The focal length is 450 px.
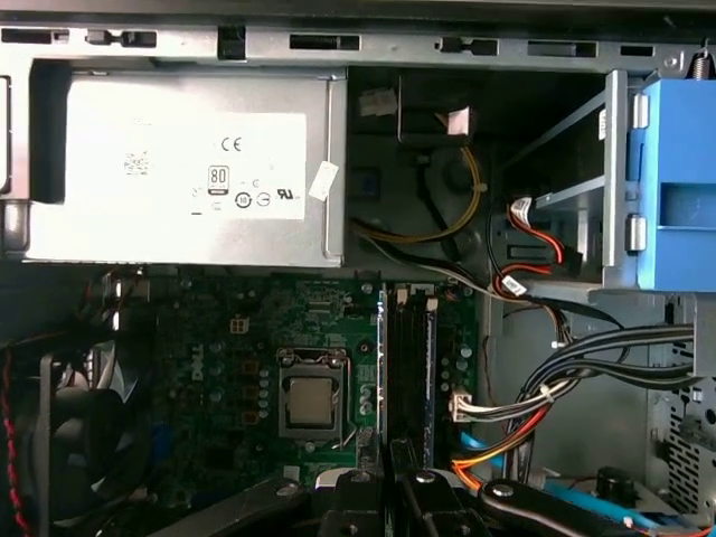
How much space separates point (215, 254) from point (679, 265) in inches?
7.10

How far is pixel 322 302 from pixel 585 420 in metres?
0.227

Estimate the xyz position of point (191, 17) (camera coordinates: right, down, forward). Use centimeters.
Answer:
(-6.2, -9.7, 16.6)

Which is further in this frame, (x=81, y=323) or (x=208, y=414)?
(x=208, y=414)

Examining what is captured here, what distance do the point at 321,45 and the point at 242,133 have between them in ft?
0.152

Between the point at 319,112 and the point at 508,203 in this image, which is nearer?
the point at 319,112

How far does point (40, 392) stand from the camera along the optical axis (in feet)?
0.587

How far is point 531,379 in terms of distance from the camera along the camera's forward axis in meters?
0.278

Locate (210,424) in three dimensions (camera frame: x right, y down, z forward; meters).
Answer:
(-0.106, 0.110, 0.323)

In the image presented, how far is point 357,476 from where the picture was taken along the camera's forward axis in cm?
11.3

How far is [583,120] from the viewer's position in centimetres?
20.6

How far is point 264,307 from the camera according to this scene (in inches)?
12.69

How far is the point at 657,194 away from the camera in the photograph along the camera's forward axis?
0.167m

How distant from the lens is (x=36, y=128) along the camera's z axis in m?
0.173

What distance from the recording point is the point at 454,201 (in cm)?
33.1

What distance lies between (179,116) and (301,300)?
0.169 meters

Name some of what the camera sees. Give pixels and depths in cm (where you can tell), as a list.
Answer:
- ram [380,370]
- power supply [185,168]: 17.9 cm

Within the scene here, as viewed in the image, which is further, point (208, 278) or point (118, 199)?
point (208, 278)
